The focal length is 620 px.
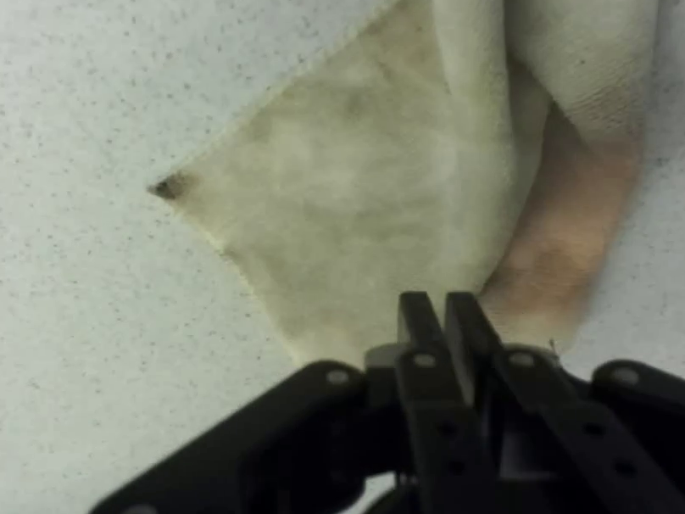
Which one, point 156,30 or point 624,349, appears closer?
point 156,30

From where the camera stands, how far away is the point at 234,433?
0.339 ft

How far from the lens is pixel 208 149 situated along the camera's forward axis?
24.7 cm

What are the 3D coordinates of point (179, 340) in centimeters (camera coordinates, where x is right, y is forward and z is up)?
(-8.1, 30.7, -4.2)

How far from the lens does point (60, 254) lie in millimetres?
276

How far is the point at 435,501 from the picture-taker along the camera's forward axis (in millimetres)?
81

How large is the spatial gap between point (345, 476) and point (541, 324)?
192 mm

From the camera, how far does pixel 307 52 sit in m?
0.225

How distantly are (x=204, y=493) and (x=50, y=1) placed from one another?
19.5cm

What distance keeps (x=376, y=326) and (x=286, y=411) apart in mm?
193

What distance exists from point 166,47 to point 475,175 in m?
0.126

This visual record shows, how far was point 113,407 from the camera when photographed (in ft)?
1.100

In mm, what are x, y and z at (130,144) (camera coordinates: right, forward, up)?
(-85, 246, 45)

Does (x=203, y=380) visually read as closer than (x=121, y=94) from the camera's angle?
No

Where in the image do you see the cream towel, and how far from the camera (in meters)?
[327, 194], 0.259 meters

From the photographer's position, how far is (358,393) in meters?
0.118

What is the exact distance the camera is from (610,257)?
0.280 m

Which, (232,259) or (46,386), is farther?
(46,386)
